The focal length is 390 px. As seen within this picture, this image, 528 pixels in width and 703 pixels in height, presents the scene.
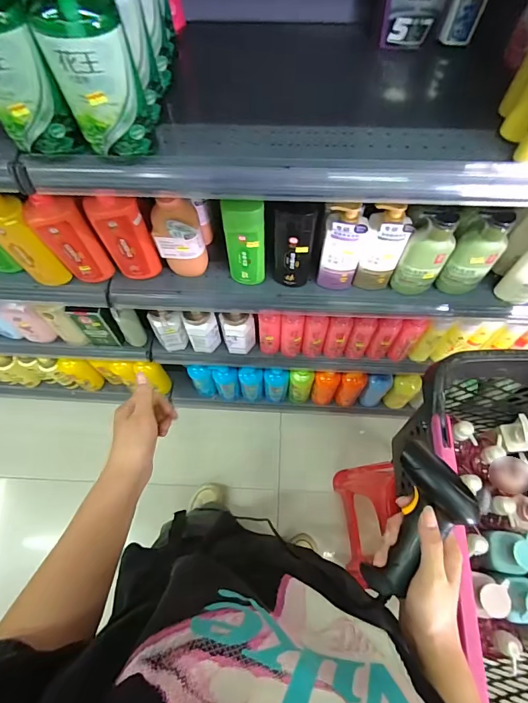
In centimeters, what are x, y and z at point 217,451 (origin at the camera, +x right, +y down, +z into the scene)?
(-17.7, 38.1, 149.5)

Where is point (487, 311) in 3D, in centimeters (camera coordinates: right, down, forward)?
(51.6, -9.2, 90.8)

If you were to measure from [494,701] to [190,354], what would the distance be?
3.181 ft

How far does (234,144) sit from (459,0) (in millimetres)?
372

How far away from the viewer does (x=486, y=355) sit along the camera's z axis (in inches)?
25.85

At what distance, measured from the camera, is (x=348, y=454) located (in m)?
1.43

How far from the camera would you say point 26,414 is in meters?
1.76

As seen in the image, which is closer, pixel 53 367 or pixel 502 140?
pixel 502 140

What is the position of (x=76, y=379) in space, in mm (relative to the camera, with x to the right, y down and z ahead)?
(-633, 94, 1323)

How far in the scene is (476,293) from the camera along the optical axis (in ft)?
2.80

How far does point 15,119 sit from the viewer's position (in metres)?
0.47

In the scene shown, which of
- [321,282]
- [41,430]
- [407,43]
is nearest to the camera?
[407,43]

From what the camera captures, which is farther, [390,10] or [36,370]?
[36,370]

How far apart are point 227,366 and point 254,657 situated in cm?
96.6

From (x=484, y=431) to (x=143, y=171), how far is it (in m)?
0.94

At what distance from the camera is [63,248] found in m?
0.73

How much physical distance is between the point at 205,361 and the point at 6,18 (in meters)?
0.89

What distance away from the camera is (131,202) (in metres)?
0.67

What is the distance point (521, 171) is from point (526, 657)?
0.90 meters

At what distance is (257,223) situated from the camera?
685mm

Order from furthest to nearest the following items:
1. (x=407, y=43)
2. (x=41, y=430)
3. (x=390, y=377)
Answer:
(x=41, y=430) → (x=390, y=377) → (x=407, y=43)

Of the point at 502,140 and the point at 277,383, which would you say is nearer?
the point at 502,140

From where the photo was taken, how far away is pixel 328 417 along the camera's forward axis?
4.800 feet
